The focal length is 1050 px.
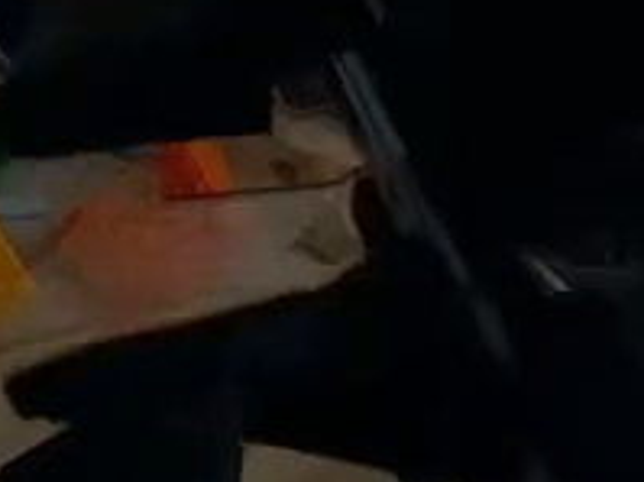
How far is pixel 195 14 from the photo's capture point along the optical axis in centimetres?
23.0

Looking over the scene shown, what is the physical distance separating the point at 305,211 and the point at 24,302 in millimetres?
276

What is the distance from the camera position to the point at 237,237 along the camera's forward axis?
57.2 centimetres

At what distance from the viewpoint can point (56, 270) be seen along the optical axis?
1.417 ft

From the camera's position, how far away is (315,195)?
69.2cm

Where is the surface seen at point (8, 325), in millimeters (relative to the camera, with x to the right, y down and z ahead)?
(-114, 30, 394)

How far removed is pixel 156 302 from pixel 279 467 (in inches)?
3.63

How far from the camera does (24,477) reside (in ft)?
0.250

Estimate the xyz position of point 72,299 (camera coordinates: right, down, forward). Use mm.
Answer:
(-99, 23, 431)

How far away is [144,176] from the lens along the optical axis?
50.1 cm

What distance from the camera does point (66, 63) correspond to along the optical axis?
9.13 inches

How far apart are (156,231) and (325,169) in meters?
0.243

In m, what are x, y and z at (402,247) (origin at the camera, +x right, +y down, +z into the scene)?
(0.015, 0.001, 0.191)

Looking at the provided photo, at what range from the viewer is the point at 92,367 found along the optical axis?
194 mm

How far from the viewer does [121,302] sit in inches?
17.88
